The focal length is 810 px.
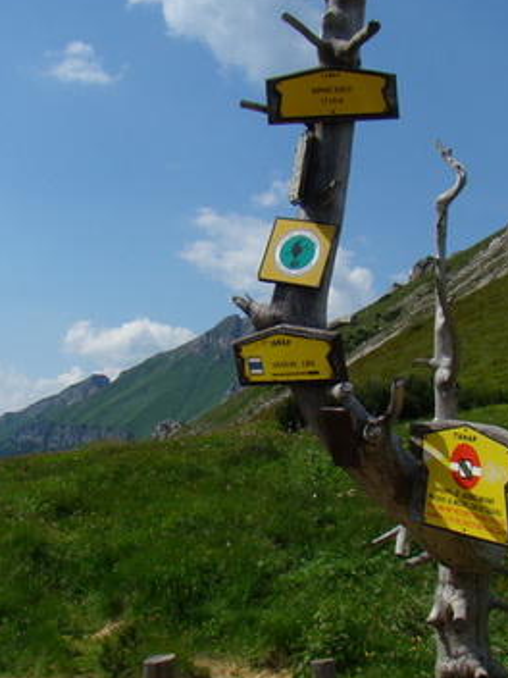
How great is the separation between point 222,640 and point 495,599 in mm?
5281

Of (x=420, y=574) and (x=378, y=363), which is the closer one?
(x=420, y=574)

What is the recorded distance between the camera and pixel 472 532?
779cm

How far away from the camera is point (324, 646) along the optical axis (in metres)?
11.4

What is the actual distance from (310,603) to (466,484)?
19.3 ft

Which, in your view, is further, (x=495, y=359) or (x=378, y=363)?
(x=378, y=363)

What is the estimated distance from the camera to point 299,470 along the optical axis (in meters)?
19.8

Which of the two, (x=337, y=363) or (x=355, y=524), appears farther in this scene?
(x=355, y=524)

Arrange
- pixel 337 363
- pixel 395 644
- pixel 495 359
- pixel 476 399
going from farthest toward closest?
pixel 495 359
pixel 476 399
pixel 395 644
pixel 337 363

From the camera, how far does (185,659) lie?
11823mm

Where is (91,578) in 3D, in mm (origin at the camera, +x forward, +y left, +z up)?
(14899, 2998, -4432)

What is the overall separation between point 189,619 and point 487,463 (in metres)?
7.11

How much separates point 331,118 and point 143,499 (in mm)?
12493

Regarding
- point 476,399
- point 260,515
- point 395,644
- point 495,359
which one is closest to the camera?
point 395,644

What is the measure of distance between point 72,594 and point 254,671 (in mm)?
4465

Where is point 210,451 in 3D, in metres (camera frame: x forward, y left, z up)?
(22.44, 1.19, -3.14)

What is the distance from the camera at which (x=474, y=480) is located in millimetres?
7874

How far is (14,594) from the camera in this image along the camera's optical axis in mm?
14444

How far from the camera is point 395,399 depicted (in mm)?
7493

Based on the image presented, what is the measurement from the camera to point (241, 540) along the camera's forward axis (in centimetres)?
1542

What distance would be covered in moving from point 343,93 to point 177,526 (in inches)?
413

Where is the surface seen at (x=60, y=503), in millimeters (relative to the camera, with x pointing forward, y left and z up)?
(19049, 4553, -3887)

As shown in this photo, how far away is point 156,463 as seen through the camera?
21.7 m
